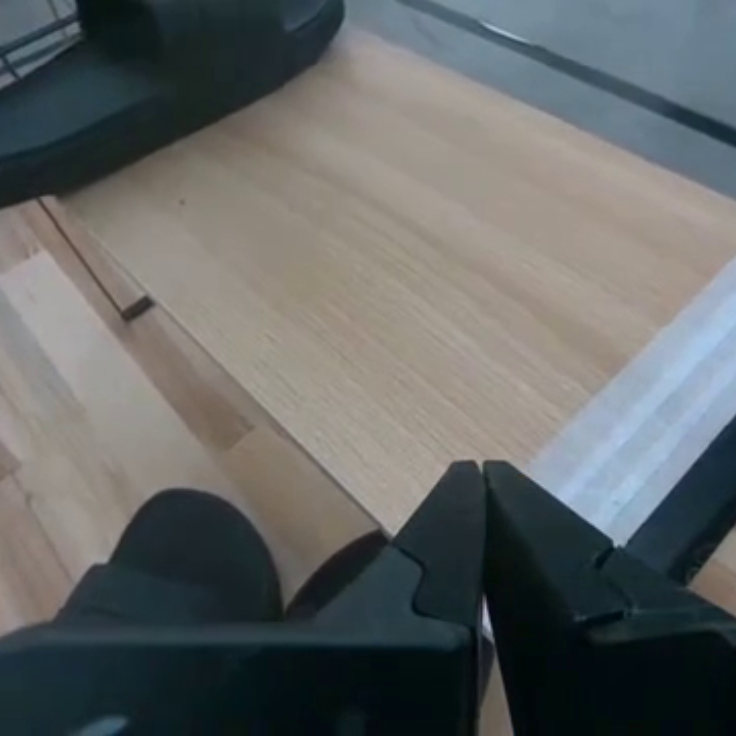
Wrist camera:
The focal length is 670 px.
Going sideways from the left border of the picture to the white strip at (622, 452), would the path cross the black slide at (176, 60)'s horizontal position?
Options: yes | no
yes
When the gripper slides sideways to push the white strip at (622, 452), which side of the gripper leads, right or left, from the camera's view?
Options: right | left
right
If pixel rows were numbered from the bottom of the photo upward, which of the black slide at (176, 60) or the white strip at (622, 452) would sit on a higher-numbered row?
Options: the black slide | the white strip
the black slide
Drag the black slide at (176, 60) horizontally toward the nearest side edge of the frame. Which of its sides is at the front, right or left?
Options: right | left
left
